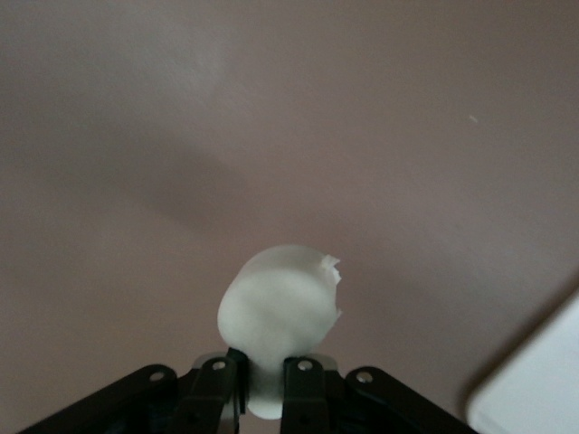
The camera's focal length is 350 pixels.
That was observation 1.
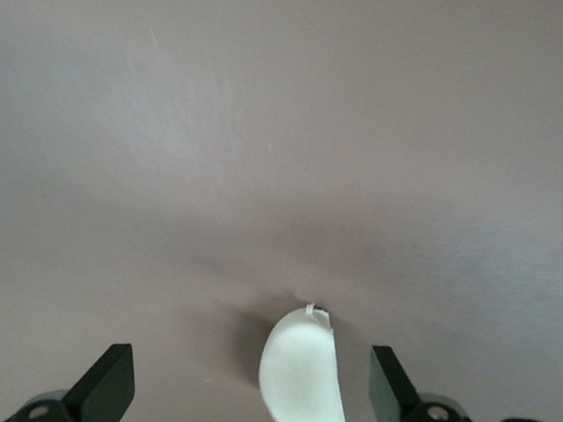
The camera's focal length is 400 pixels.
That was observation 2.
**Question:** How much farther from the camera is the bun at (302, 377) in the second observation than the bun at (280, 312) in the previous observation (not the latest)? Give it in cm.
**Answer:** 8.2 cm

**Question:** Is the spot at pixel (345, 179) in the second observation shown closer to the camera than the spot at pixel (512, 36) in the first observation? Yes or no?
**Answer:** yes

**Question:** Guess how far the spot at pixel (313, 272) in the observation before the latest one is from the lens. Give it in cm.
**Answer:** approximately 13.2 cm

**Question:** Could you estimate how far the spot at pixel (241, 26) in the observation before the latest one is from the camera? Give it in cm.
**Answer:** approximately 27.6 cm

